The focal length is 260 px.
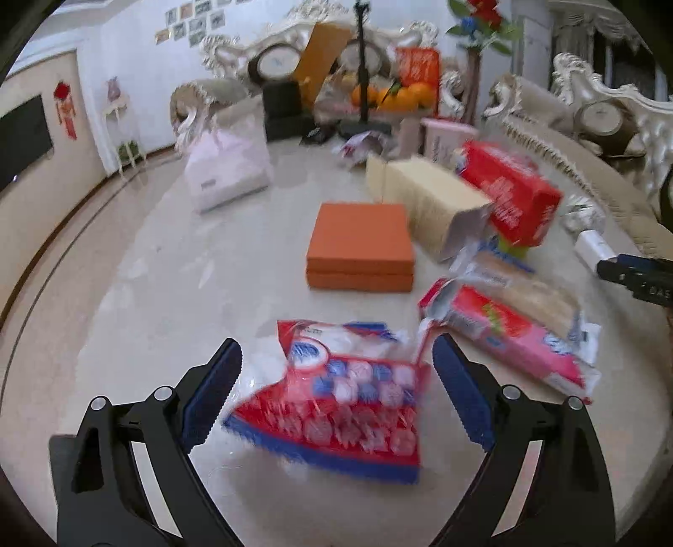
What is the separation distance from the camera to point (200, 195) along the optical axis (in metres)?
0.250

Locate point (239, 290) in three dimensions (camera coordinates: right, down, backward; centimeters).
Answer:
(-7.0, 1.2, -17.9)

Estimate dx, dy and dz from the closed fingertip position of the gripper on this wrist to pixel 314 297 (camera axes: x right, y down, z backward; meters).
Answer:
(-0.014, -0.018, -0.041)

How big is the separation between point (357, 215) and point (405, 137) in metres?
0.226

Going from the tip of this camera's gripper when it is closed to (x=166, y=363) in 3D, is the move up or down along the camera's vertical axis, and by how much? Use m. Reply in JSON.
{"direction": "down", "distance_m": 0.024}

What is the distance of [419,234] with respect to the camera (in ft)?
0.659

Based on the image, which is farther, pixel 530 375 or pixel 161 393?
pixel 530 375

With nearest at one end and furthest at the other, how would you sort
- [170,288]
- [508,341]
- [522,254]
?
[508,341], [522,254], [170,288]

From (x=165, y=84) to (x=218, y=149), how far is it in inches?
121.73

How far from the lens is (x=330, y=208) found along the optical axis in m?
0.196

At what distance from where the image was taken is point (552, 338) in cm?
10.5

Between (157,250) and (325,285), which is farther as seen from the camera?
(157,250)

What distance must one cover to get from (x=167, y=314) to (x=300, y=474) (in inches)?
5.75

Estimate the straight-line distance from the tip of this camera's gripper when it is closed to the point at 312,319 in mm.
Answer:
33

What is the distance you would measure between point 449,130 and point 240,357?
332mm

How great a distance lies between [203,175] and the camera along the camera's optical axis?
0.796 ft

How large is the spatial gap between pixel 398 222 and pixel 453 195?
0.047 m

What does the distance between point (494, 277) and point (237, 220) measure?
0.235 m

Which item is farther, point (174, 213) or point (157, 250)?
point (174, 213)

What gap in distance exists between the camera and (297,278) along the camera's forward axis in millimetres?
185

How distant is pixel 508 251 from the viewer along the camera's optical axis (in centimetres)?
16.1

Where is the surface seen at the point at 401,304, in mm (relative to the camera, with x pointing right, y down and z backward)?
(43, 21, -163)

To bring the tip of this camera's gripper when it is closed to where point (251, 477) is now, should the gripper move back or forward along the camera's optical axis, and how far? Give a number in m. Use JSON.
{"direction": "back", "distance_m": 0.039}

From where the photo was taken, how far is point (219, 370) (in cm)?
8.6

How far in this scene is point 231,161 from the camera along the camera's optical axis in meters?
0.253

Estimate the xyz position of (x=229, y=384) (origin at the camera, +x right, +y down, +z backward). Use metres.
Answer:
(-0.044, 0.046, -0.094)

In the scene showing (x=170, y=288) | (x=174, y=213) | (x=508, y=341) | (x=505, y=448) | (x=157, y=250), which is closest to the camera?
(x=505, y=448)
